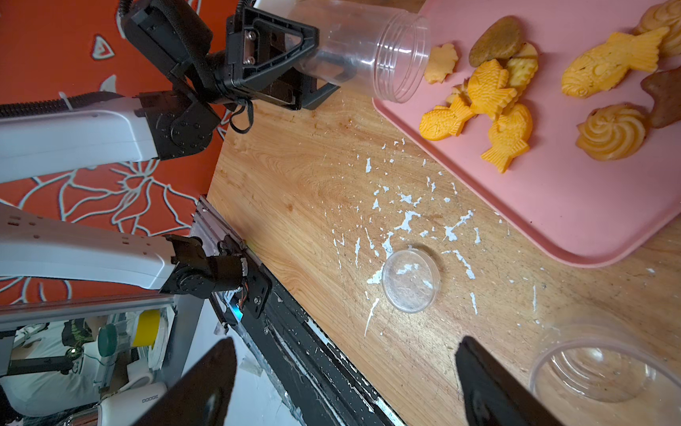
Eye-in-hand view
Of the two, point <316, 205> and point <243, 170>, the farther is point <243, 170>.
The 3D distance between point <262, 240> and point <382, 180> comes to 283 millimeters.
In this photo, of point <539, 181> and point <217, 57>, the more distant one is point <217, 57>.
Along the optical axis, point <262, 240> lies beyond point <382, 180> by 171 millimeters.
The 3D distance between point <316, 205> and point <63, 83> comes to 546 millimeters.
The photo places point <63, 83> at a depth of 512 millimeters.
